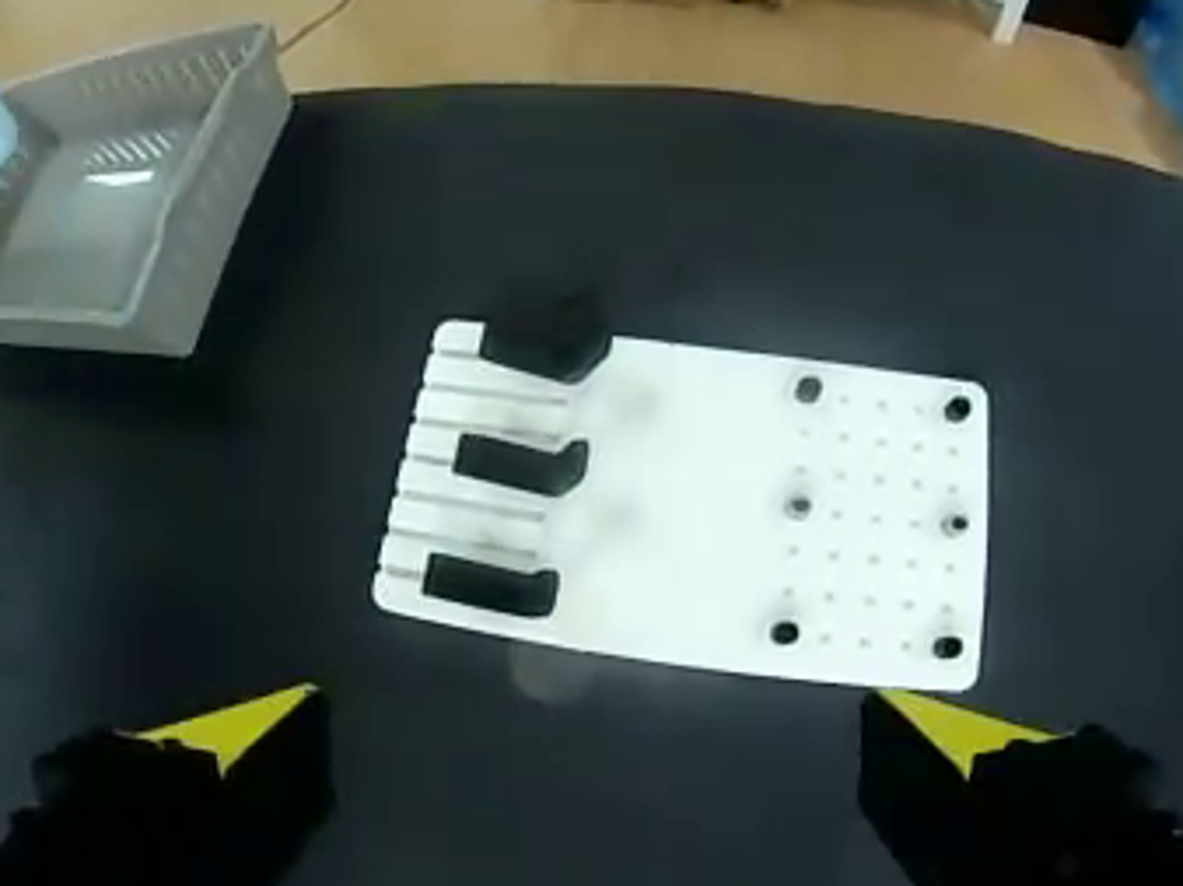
For the box at column 113, row 190 versus the board at column 705, row 590 in the camera frame, the vertical direction is up.
To reach the board at column 705, row 590, the box at column 113, row 190 would have to move horizontally in the image, toward the right.
